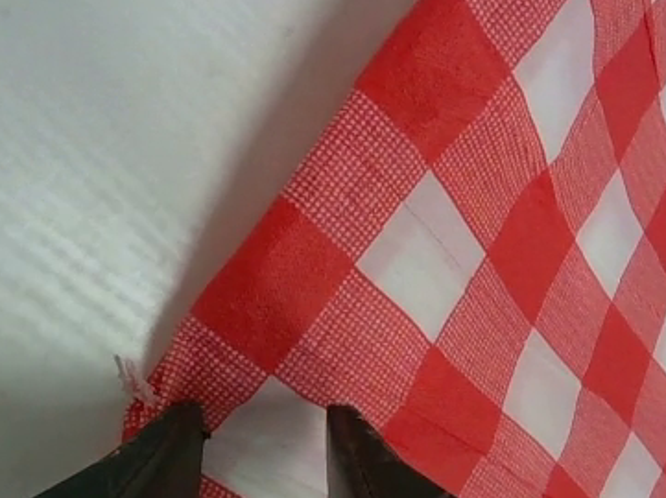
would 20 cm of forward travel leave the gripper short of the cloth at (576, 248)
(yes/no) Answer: No.
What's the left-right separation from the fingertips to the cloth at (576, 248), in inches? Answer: Maybe 3.4 in right.
